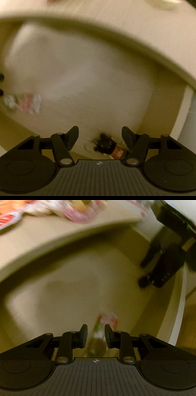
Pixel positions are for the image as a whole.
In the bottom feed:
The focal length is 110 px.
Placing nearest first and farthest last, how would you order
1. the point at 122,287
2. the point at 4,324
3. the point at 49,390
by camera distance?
the point at 49,390 < the point at 4,324 < the point at 122,287

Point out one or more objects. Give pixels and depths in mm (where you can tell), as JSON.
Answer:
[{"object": "packet", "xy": [100, 332]}, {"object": "drawer", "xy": [176, 308]}, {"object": "tabletop", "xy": [34, 245], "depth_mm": 113}]

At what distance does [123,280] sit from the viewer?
0.285m

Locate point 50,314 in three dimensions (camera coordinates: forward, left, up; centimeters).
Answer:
(19.0, 8.7, -3.1)

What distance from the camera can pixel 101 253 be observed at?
11.82 inches

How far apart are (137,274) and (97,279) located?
0.438 feet

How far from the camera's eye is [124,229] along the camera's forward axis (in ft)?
0.897

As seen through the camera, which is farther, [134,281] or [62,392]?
[134,281]

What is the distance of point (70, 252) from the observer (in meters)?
0.268

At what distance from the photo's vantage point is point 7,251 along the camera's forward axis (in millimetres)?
95

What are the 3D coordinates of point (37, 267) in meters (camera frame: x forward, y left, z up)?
(0.219, 0.137, 0.070)

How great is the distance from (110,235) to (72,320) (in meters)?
0.279

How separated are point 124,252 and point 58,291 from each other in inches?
9.18

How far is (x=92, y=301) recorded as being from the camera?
0.760 ft

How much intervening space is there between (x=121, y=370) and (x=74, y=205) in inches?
8.63

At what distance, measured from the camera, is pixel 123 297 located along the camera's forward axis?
0.262 meters

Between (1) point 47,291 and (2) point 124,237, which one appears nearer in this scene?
(1) point 47,291

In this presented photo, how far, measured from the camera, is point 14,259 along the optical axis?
0.318ft
